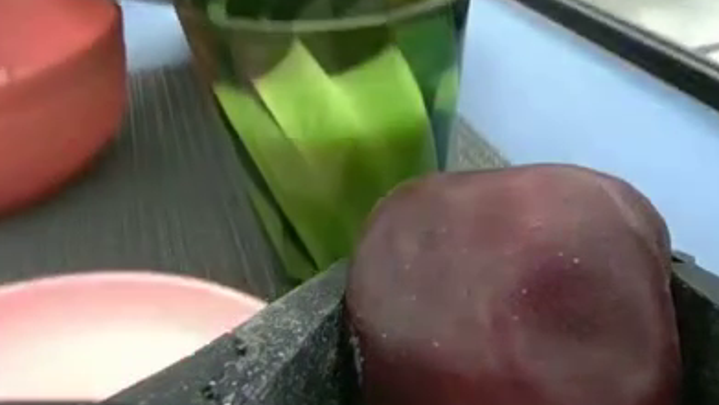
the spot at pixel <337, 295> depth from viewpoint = 8.9 cm
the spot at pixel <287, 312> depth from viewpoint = 8.3 cm
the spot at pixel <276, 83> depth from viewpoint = 16.2 cm
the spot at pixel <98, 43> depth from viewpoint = 26.8 cm
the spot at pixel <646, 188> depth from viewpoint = 26.6 cm
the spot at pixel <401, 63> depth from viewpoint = 16.2 cm
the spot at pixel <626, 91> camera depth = 35.0 cm
